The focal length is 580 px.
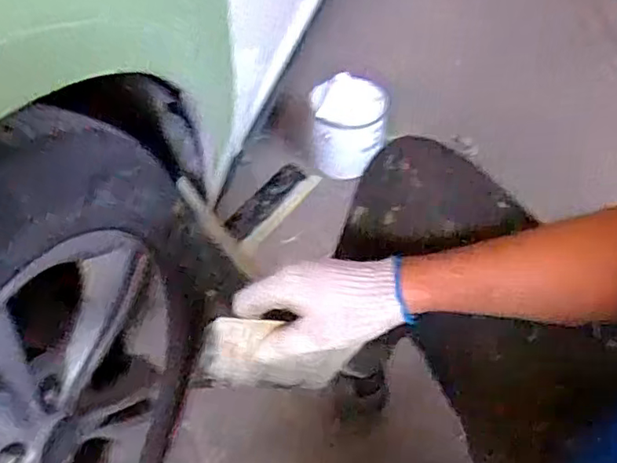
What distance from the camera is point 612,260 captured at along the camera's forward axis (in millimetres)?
416

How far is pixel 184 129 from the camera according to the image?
2.178 feet

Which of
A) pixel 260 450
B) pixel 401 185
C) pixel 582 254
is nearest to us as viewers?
pixel 582 254

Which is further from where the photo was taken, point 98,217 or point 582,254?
point 98,217

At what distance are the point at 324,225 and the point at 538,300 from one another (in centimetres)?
75.9

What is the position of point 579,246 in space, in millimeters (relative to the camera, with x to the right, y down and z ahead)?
(202, 11, 430)

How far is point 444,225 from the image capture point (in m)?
0.516

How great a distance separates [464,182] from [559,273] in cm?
13.4

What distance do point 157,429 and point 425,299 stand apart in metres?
0.480

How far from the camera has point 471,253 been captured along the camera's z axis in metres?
0.452

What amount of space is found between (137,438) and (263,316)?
0.389 meters

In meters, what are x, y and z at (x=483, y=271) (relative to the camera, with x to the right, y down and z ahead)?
(0.131, 0.030, 0.432)

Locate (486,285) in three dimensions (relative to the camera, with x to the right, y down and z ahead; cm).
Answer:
(13.3, 4.0, 43.1)

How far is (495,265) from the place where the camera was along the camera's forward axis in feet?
1.417

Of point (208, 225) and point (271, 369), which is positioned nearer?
point (271, 369)

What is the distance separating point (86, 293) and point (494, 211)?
399mm

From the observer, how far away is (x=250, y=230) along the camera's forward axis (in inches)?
45.64

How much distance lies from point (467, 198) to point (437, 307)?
4.79 inches

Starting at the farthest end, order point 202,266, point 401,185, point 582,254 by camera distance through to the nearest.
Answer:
point 202,266
point 401,185
point 582,254

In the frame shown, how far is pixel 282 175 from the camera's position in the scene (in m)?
1.170

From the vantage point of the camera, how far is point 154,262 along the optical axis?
65.8 cm

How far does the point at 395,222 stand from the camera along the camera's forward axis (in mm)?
522

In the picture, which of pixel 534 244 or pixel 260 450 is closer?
pixel 534 244
